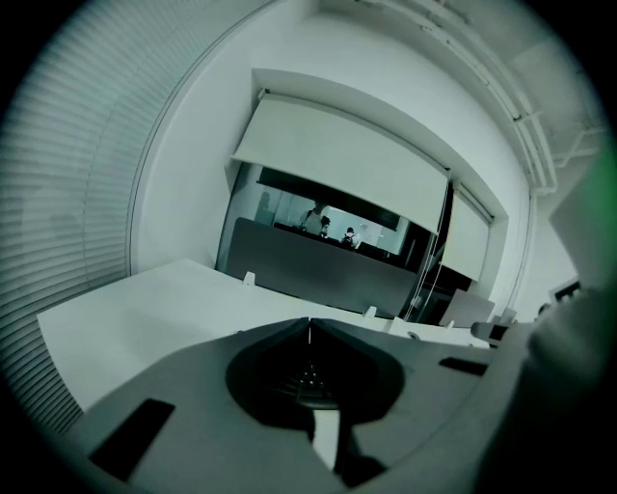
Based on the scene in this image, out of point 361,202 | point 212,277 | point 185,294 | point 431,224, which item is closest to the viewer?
point 185,294

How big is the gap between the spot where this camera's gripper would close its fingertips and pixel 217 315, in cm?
38.6

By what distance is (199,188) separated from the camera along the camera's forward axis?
0.56 m

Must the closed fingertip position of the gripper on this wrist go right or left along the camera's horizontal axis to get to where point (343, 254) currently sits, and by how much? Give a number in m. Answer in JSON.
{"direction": "right", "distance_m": 0.123}

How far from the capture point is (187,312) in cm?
30.8

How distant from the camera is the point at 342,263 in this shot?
0.54 metres

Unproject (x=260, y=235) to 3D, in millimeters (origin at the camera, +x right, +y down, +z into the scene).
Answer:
(-177, -39, 523)

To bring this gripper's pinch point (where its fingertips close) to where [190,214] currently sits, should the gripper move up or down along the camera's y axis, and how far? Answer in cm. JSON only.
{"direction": "up", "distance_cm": 20.0}

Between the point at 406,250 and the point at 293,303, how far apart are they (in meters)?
1.01

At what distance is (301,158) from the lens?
65.8 centimetres

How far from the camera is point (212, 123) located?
0.45 m

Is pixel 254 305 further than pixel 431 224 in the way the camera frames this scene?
No

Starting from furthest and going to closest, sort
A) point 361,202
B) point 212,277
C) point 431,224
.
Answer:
point 361,202, point 431,224, point 212,277

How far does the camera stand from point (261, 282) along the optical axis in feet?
1.83

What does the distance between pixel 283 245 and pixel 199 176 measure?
1.667 feet

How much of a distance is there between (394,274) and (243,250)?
24.45 inches

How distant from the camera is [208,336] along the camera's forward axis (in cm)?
27.5

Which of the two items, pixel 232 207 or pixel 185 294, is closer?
pixel 185 294

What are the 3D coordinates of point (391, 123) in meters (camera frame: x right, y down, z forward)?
(0.459, -0.677, 0.598)

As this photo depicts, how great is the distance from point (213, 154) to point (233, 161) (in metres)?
0.21

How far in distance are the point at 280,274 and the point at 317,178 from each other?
0.49m

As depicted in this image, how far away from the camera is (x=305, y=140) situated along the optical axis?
2.113 feet

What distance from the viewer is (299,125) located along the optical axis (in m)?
0.63

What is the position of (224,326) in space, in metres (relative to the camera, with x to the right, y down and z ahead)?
(-0.222, 0.211, 0.324)

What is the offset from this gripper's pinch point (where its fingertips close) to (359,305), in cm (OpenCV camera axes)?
(20.7, 19.9, 46.9)

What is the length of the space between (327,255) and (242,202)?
0.84 meters

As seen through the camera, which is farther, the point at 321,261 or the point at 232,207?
the point at 232,207
